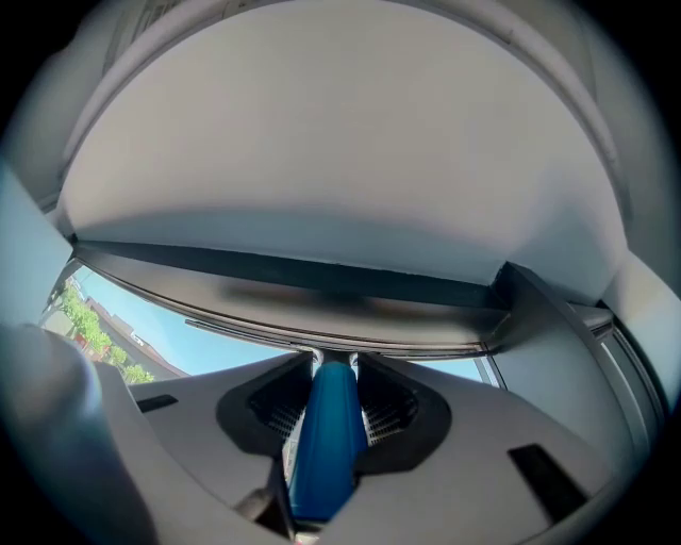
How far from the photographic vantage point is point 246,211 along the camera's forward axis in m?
0.157

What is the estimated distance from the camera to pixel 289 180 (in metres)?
0.137

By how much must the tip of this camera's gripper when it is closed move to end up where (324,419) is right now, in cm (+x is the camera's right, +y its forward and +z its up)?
(0.0, -4.9, -1.2)

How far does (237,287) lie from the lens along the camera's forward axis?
15.7 centimetres

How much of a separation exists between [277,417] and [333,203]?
167 mm

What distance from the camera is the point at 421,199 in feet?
0.451

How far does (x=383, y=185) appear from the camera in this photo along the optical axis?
13.5cm

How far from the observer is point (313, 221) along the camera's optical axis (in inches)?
6.33

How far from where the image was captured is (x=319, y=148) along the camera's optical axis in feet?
0.392

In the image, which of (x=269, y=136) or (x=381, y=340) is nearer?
(x=269, y=136)

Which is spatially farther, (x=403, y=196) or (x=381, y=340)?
(x=381, y=340)

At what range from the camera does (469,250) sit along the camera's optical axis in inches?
6.35

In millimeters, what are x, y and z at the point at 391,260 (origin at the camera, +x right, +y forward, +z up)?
(60, 180, 18)

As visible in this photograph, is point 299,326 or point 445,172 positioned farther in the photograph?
point 299,326

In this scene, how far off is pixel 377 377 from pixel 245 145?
21.4 cm

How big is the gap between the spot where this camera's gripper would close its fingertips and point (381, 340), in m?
0.098

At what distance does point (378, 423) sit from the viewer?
0.070 metres

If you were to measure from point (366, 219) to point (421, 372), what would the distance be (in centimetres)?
13.8

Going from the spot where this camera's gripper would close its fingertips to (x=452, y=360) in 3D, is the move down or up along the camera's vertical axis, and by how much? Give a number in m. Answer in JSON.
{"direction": "down", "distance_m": 0.070}

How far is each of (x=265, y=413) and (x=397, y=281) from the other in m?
0.164

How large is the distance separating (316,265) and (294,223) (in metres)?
0.054

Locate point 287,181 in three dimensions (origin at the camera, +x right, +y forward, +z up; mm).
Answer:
(-50, 138, 92)

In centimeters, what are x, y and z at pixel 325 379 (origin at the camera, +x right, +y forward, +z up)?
(-0.8, 8.5, -6.1)

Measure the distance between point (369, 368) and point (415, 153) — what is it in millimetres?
171

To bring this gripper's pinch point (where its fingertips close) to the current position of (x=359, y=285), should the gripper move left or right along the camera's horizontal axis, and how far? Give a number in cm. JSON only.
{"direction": "right", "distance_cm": 2.7}
